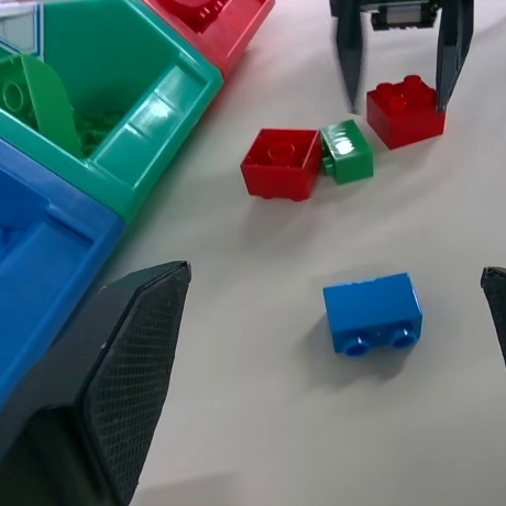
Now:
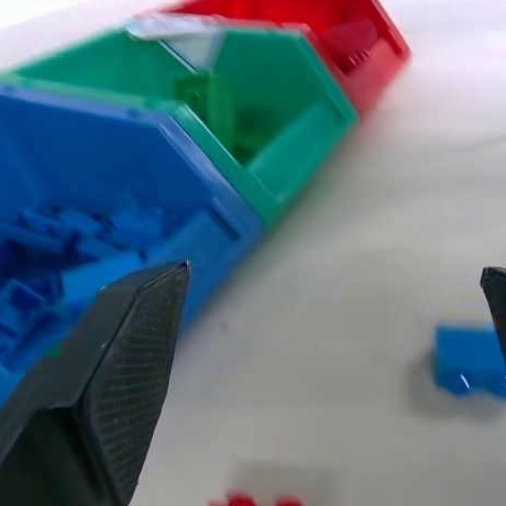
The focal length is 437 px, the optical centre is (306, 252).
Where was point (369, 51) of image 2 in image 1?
[220, 0]
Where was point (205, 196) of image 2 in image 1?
[40, 204]
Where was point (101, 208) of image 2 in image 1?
out of view
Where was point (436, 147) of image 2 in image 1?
[312, 94]
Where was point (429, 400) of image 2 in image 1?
[327, 370]
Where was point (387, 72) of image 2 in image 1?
[248, 20]
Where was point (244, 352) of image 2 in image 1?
hidden
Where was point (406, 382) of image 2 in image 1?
[302, 355]
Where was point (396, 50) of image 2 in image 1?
out of view
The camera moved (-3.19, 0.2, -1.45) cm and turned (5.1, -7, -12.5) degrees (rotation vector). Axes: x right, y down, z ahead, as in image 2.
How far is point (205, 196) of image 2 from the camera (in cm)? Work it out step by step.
Match in image 1: (40, 204)
Lens distortion: small
With the camera's turn undone = (40, 204) rotated by (-5.1, 7, 12.5) degrees = (121, 198)
Parallax in x = 121 - 205 = -84 px
Pixels from centre = 121 - 306 = -185 px
Depth = (focal length * move right - pixels from centre * move ahead) / parallax = (437 * (-3.19) - (-185) * (-1.45)) / (-84) = (-1394.03 - 268.25) / (-84) = -1662.28 / (-84) = 19.8 cm
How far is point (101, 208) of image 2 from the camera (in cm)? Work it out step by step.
Match in image 1: out of view, so can't triangulate
Estimated depth ~ 24.2 cm
